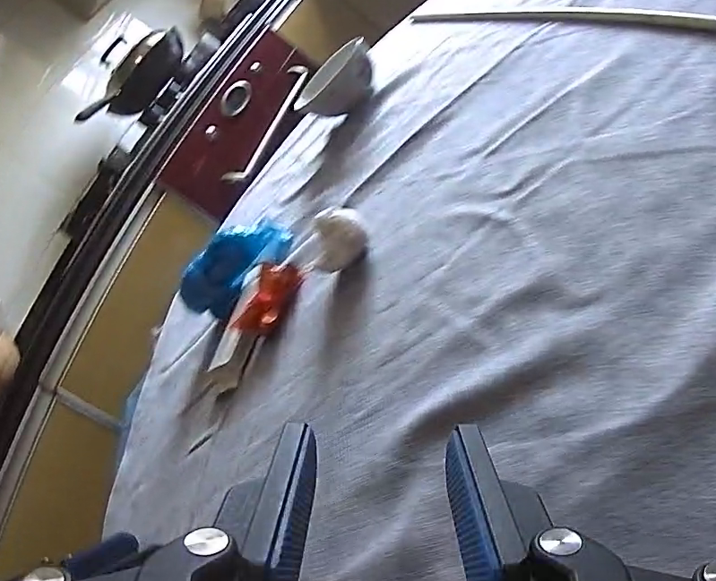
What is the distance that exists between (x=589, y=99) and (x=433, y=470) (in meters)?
0.233

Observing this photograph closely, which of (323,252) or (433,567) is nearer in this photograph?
(433,567)

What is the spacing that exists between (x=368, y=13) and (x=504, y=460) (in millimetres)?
1648

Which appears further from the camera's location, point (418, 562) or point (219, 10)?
point (219, 10)

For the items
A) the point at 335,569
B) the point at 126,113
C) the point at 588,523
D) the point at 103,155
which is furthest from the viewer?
the point at 103,155

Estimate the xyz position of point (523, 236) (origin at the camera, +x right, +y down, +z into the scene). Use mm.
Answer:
(88, -29, 283)

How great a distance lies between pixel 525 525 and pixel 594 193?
214 mm

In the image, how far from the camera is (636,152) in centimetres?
24.6

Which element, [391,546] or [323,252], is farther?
[323,252]

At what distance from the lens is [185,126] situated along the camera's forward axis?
1040 millimetres

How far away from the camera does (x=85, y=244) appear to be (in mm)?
850

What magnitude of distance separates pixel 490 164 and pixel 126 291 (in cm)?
71.1

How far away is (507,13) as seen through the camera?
46.5 centimetres

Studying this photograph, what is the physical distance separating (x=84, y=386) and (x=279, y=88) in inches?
31.96

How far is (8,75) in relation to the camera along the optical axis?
4.399 ft

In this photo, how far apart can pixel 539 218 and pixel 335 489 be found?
0.600 ft

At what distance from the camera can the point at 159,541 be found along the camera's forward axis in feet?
1.392

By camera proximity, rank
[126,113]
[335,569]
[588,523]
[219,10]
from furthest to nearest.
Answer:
[219,10], [126,113], [335,569], [588,523]

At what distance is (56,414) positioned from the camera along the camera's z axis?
2.406ft

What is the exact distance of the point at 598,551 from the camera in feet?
0.244

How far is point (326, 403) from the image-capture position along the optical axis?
34.4 cm

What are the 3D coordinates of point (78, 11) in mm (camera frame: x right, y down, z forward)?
(-956, -949, 1527)

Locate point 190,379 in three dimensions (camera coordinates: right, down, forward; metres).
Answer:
(-0.184, 0.097, 0.582)
